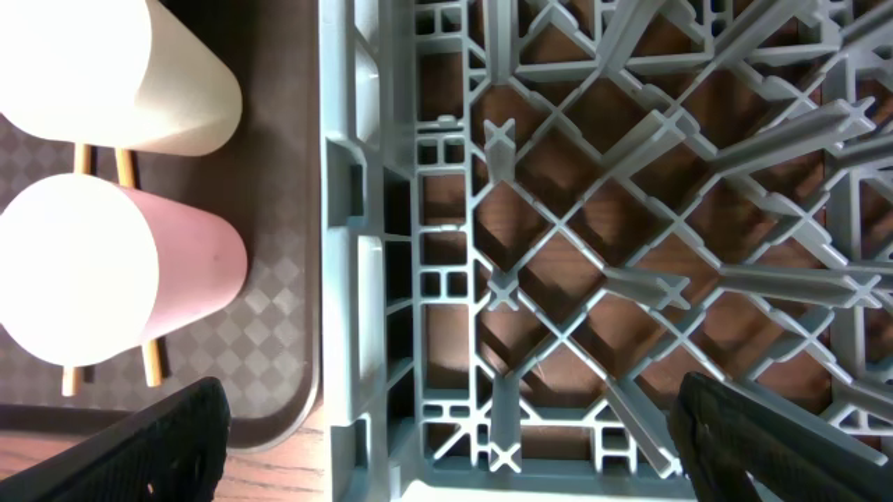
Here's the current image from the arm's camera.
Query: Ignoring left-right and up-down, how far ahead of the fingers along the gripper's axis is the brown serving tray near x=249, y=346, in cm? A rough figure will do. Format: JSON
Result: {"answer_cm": 14}
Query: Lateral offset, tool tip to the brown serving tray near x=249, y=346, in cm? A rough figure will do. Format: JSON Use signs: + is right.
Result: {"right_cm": -11}
